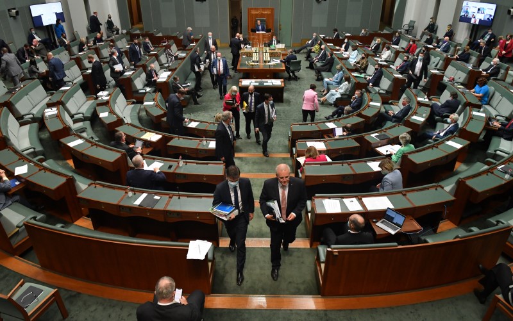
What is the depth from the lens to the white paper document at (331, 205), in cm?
484.0
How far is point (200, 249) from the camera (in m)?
3.838
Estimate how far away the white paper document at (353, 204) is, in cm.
485.9
